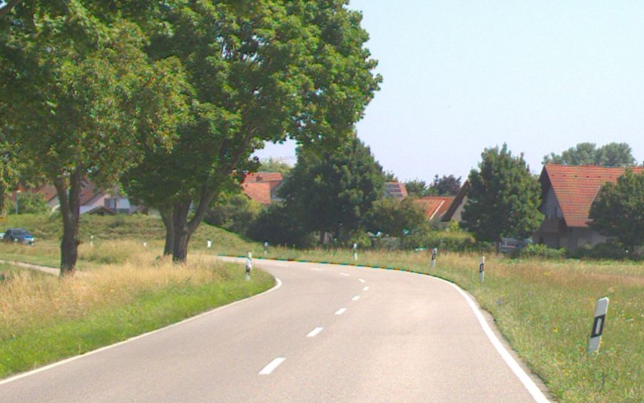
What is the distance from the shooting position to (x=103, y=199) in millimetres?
67754

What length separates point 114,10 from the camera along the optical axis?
4102 centimetres

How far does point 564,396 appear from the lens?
82.8 feet

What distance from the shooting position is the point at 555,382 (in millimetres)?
27351

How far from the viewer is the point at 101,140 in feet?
209
